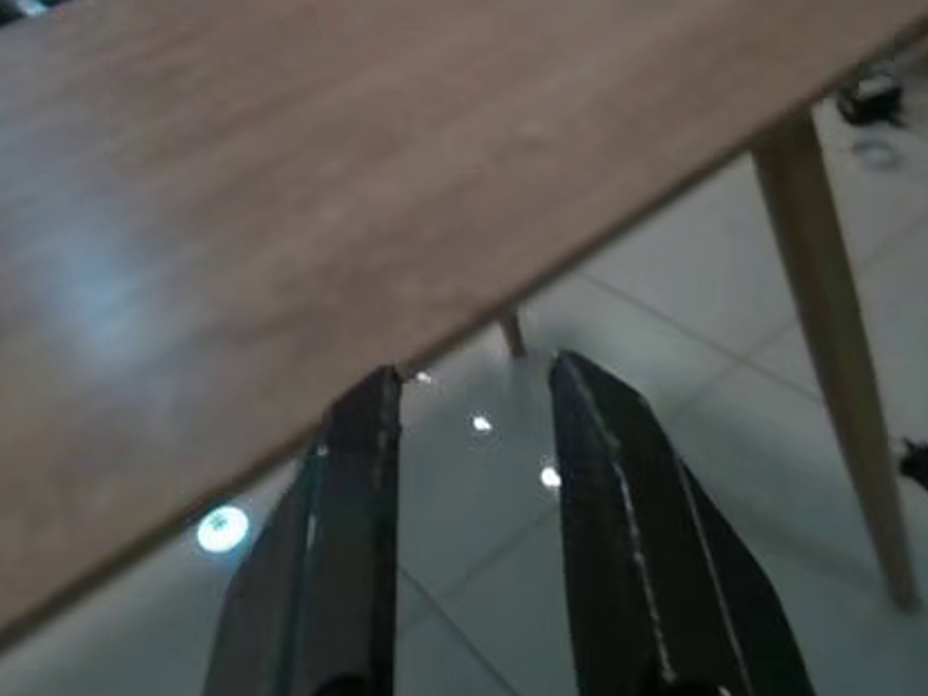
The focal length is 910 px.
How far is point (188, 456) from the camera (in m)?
0.292
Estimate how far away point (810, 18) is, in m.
0.432
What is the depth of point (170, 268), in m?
0.384
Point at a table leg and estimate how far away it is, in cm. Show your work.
Position in the image: (830, 344)
Edges: (815, 373), (873, 357)
Size in pixels = √((873 - 815)² + (373 - 357)²) = 60 px
Actual size ≈ 4.2 cm
Distance from the camera = focal length · actual size / size in pixels = 910 · 4.2 / 60 = 63.7 cm
